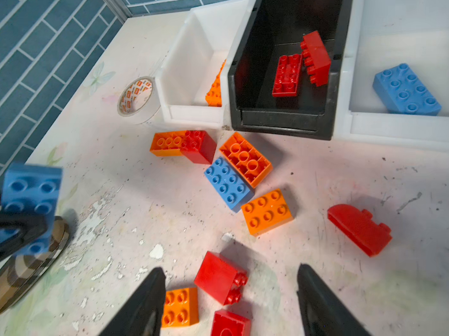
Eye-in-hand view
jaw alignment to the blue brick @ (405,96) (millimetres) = 187 to the right, 36 up
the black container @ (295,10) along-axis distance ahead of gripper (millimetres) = 287
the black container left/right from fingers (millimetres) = 95 to the right
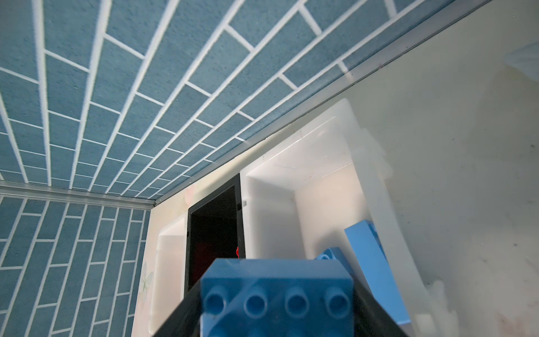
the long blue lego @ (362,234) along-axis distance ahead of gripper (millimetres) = 51
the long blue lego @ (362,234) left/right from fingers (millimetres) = 69 to the right
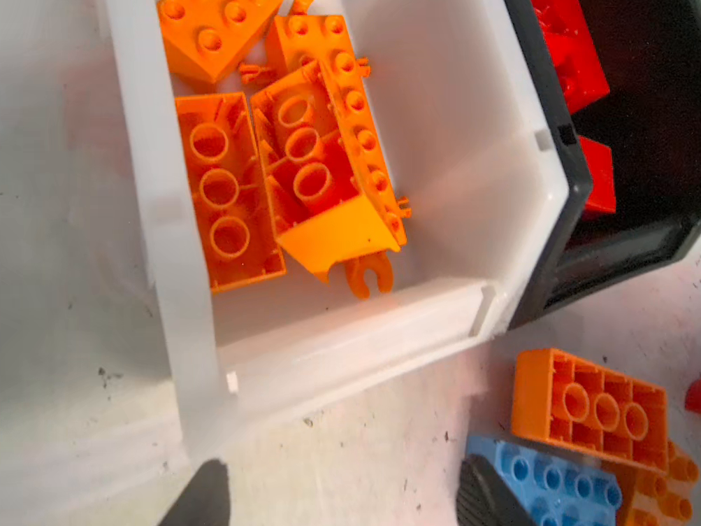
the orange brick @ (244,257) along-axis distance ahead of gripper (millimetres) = 76
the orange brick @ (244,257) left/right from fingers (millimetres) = 35 to the left
